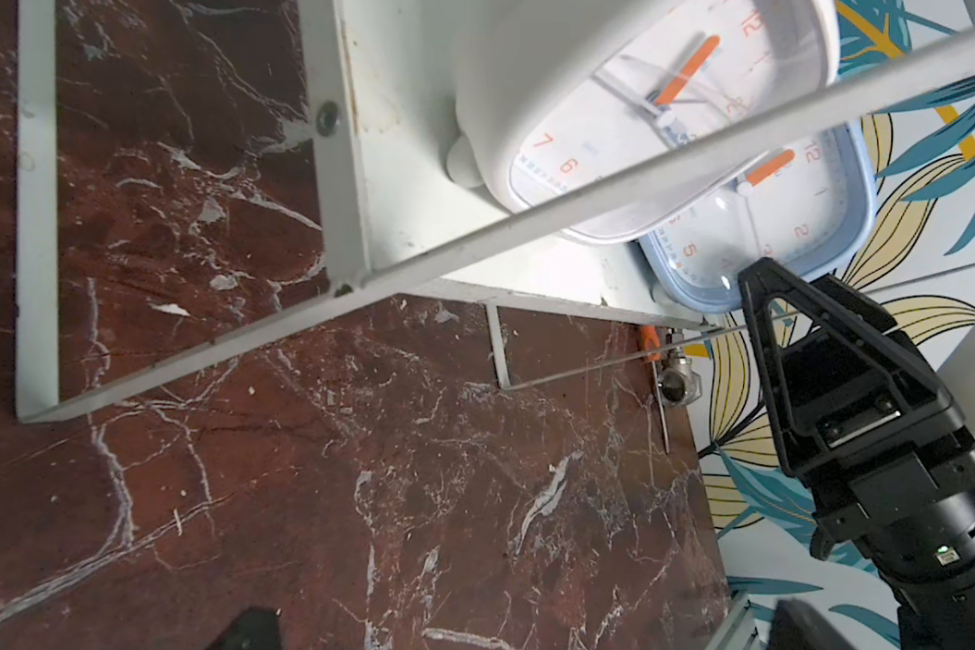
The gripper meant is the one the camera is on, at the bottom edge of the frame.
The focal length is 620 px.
With respect to the fingers, the clock at (652, 22) is located on the right.
Along the gripper's pointing direction, the clock at (652, 22) lies ahead of the fingertips by 7 cm.
In the gripper's frame, the clock at (652, 22) sits relative to its pointing line, up or down, at 7 cm up.
